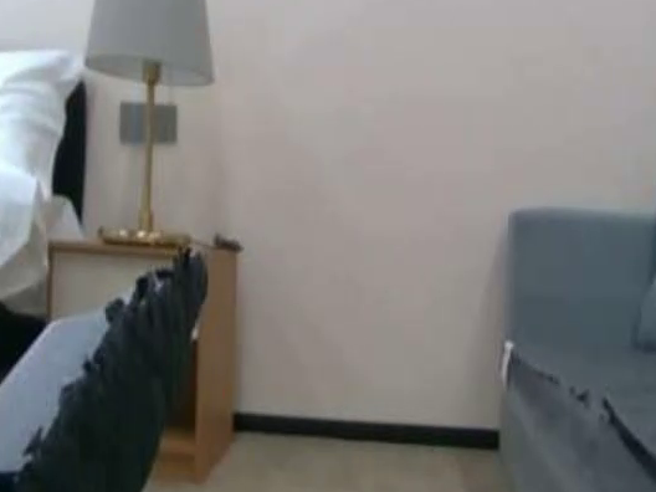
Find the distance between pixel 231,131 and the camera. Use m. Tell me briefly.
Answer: The depth of pixel 231,131 is 1.96 m.
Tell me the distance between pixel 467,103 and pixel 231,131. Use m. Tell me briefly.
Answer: The Euclidean distance from pixel 467,103 to pixel 231,131 measures 0.74 m.
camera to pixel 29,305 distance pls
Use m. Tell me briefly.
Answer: In this image, the depth of pixel 29,305 is roughly 1.58 m.
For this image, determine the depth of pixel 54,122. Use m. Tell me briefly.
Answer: From where the picture was taken, pixel 54,122 is about 1.85 m away.
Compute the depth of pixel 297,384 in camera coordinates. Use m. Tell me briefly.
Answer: From the viewpoint of this photo, pixel 297,384 is 1.93 m away.
